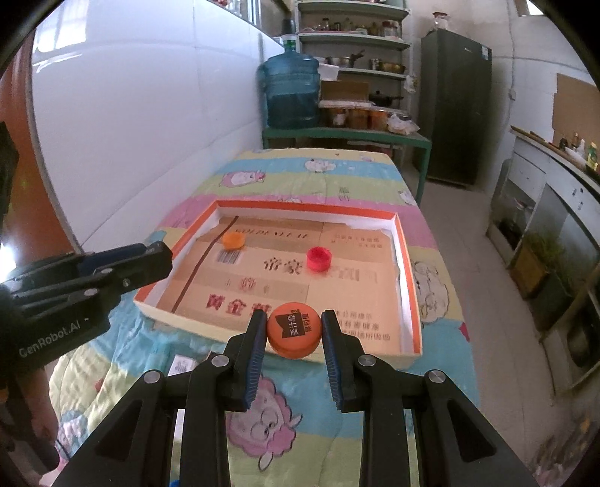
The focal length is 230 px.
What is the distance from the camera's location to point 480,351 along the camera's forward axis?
629 millimetres

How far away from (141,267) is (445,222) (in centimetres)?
159.9

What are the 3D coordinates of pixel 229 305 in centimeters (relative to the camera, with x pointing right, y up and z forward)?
(-7.4, -5.5, 24.5)

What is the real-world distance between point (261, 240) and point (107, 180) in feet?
0.911

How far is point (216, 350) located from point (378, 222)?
11.01 inches

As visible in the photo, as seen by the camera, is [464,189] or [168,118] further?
[464,189]

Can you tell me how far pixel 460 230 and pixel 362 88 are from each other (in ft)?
3.415

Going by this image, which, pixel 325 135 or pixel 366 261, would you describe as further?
pixel 325 135

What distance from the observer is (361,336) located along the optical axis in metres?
0.212

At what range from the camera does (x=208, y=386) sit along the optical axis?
0.060 metres

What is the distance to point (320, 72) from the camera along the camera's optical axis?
3.281 feet

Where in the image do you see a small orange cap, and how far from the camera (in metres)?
(233, 240), 0.307 metres

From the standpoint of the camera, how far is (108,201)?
10.75 inches

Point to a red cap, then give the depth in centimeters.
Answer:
(320,259), 27.7 centimeters

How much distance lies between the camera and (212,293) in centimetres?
25.7

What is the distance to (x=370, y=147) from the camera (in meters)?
1.535

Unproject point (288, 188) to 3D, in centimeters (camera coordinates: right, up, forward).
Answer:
(-1.5, 14.0, 46.5)

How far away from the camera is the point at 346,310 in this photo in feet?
0.771

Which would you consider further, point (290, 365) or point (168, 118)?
point (168, 118)
